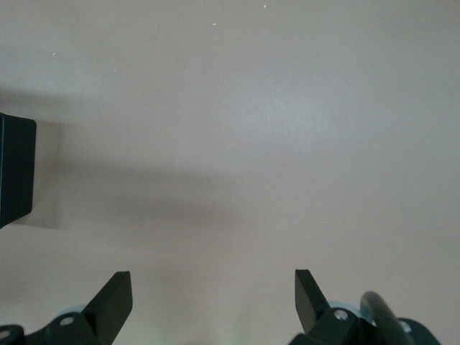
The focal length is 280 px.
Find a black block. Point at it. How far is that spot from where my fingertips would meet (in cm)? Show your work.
Where the fingertips would meet: at (213, 274), depth ≈ 16.4 cm
Black block: at (18, 131), depth ≈ 56.0 cm
Forward = object depth - fingertip depth = 56.0 - 16.4 = 39.6 cm
Right of the fingertips ≈ -42.3 cm
Down from the fingertips ≈ -14.6 cm
Distance = sqrt(forward^2 + right^2 + down^2) = sqrt(39.6^2 + (-42.3)^2 + (-14.6)^2) = 59.8 cm
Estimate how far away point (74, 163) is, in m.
0.64
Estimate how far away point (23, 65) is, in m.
0.61
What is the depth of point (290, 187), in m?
0.63
